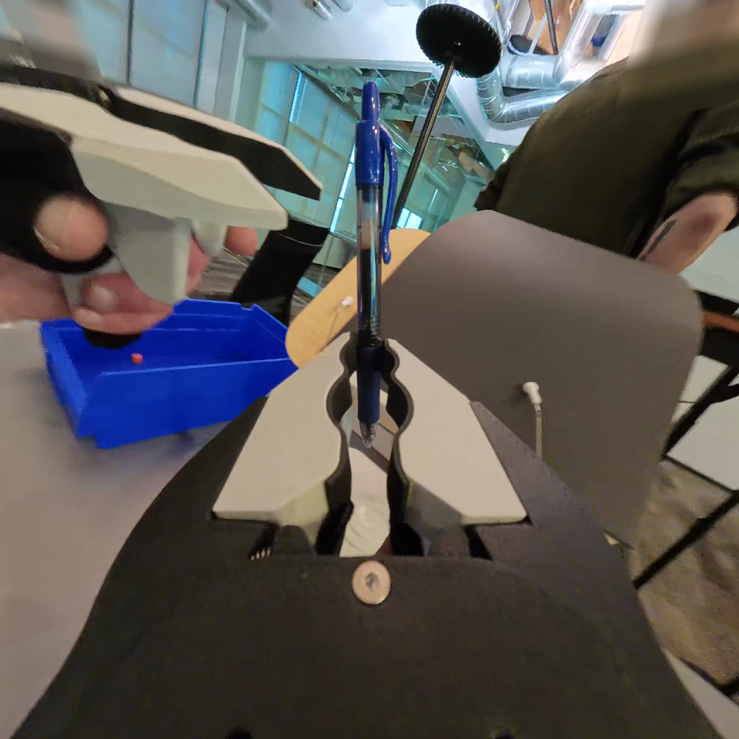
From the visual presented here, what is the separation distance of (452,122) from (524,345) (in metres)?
4.567

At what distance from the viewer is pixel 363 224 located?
0.376 ft

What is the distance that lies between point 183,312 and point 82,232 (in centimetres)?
46.1

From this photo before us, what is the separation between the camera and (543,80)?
8.676ft

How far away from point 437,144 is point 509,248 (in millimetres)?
5440

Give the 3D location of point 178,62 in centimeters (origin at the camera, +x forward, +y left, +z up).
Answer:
(377.4, 233.1, 374.1)

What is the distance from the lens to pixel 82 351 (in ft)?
1.413

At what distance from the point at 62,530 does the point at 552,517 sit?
0.360 metres

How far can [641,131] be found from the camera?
55.0cm

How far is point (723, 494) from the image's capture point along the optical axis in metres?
3.110

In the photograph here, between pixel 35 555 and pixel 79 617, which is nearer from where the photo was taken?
pixel 79 617

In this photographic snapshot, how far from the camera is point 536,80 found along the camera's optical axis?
266.5cm

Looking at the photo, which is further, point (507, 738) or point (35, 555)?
point (35, 555)

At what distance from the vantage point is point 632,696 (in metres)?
0.039

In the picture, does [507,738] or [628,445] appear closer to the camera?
[507,738]

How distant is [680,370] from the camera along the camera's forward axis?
0.888 ft

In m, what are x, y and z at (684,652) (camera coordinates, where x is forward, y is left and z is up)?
(1.271, -1.293, -1.162)

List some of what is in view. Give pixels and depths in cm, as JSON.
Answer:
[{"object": "grey table", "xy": [60, 520], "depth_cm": 25.9}, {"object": "blue plastic bin", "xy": [180, 400], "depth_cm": 35.8}, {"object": "black pole lamp", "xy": [432, 112], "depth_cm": 150.2}, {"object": "blue retractable pen", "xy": [370, 224], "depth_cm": 11.4}]
